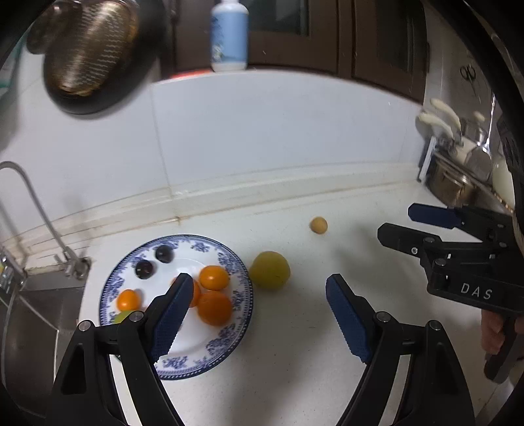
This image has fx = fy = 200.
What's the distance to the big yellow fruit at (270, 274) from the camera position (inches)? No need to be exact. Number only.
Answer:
9
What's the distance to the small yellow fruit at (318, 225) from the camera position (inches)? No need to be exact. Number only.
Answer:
12
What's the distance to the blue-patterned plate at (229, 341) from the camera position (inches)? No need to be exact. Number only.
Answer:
7
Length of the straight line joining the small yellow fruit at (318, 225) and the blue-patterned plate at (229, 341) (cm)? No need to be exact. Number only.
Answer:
22
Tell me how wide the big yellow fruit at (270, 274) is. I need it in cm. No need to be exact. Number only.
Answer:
5
